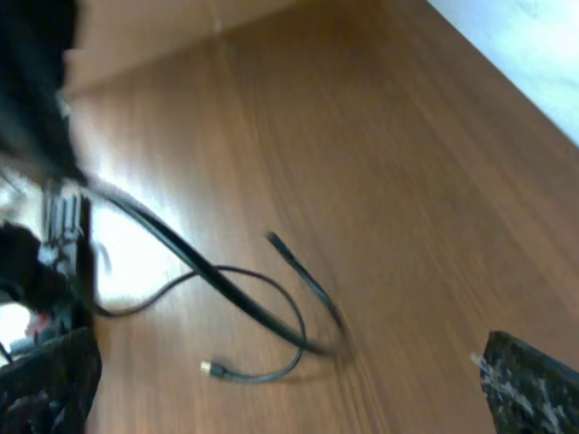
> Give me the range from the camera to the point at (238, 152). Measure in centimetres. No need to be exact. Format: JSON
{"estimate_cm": 68}
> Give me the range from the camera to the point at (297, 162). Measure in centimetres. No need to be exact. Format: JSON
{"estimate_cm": 64}
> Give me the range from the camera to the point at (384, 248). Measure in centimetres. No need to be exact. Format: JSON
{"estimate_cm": 52}
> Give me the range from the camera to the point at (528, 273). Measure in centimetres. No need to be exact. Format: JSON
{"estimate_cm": 46}
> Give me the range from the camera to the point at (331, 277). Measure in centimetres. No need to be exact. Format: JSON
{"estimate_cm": 52}
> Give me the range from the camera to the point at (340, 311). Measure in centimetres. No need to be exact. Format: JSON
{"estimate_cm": 49}
